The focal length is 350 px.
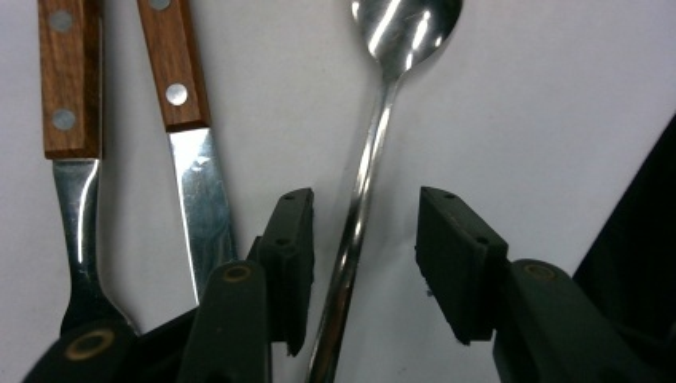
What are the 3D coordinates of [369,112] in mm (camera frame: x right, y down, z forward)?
(10, -26, 115)

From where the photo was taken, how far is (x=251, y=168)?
0.367 ft

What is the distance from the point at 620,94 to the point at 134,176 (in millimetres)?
169

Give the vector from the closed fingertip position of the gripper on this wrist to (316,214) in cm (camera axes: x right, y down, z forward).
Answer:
(-1.7, 0.0, 0.1)

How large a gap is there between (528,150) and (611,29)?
0.173 feet

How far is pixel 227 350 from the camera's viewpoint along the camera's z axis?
0.05m

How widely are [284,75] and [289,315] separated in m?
0.08

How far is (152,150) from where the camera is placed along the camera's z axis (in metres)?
0.11

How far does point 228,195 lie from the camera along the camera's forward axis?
0.11m

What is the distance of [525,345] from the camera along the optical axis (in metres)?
0.06

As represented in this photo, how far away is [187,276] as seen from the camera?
11.1cm

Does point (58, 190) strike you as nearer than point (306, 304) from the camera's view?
No

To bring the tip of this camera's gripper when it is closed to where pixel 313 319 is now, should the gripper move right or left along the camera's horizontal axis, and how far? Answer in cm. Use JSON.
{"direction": "left", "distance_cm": 1.8}

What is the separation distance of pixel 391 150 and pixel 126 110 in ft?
0.28

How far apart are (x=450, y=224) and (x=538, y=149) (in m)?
0.07

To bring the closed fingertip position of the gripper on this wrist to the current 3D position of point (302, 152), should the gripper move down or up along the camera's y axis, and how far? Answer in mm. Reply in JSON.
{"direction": "up", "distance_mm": 20}

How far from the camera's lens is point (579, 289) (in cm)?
6.2

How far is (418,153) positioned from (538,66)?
0.05m

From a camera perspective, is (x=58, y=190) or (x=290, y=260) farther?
(x=58, y=190)

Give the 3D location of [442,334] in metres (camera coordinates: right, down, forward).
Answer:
(0.036, 0.049, 0.119)

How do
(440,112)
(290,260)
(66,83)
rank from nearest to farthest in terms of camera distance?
(290,260)
(66,83)
(440,112)

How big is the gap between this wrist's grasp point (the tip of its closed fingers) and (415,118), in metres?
0.04

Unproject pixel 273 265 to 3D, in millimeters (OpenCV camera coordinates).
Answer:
(-13, 15, 68)

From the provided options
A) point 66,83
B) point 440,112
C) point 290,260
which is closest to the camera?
point 290,260

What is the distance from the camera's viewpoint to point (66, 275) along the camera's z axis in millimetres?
107

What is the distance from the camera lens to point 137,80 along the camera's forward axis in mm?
108
